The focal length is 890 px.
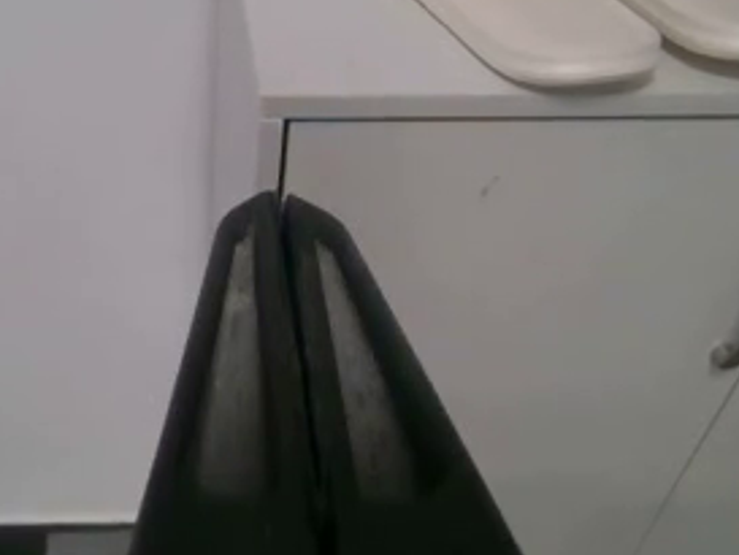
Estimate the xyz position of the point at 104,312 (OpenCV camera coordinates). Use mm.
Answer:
(-252, 33, 804)

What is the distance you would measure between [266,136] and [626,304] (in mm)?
223

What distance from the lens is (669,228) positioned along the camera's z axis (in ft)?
1.50

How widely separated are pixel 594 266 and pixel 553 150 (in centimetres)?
8.0

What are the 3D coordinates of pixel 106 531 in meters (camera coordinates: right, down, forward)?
(-0.311, 0.301, 1.009)

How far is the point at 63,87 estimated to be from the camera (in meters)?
0.66

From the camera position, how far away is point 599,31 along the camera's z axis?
40.2cm

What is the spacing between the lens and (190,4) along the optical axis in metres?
0.64

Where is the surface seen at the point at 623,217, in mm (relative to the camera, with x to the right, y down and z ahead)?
(116, -28, 444)

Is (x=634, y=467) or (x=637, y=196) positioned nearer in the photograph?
(x=637, y=196)

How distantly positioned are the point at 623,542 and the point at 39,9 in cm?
56.3

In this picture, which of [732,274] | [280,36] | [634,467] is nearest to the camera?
[280,36]

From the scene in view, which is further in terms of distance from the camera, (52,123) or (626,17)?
(52,123)

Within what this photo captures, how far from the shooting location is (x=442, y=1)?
0.42 metres

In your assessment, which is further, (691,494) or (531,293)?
(691,494)

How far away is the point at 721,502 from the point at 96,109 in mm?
528

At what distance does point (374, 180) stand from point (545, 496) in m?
0.29

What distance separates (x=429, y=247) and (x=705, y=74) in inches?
5.58

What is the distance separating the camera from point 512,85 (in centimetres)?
39.0

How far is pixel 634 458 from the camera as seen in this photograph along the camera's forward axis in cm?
58.1

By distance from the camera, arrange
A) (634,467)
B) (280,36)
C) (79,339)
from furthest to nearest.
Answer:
(79,339)
(634,467)
(280,36)

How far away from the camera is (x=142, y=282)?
2.591 ft

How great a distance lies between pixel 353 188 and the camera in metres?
0.39
